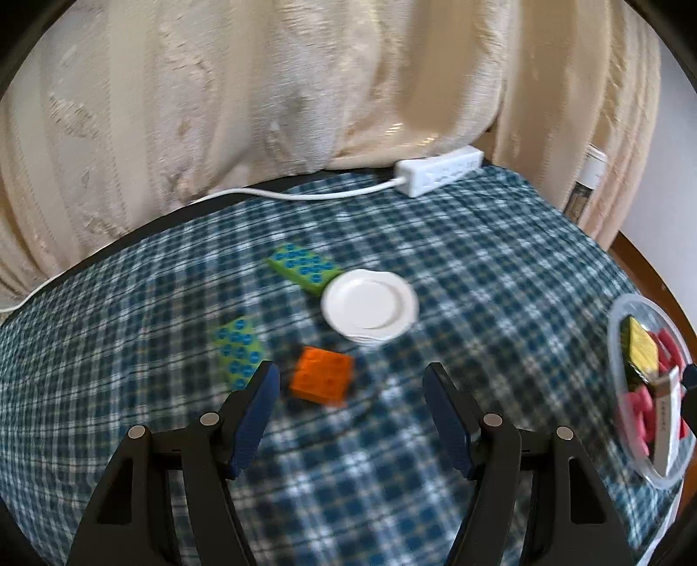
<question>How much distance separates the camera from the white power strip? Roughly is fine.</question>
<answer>Somewhere near 0.33 metres.</answer>
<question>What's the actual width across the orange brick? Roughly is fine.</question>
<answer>Probably around 0.04 metres.</answer>
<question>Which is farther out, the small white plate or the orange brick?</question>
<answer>The small white plate.</answer>
